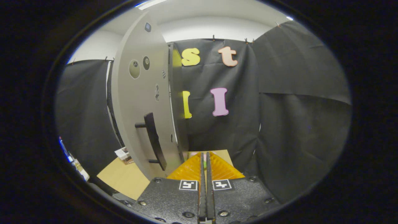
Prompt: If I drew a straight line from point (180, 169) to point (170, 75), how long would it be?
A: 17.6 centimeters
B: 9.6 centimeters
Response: A

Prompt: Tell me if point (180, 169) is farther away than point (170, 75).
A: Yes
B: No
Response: B

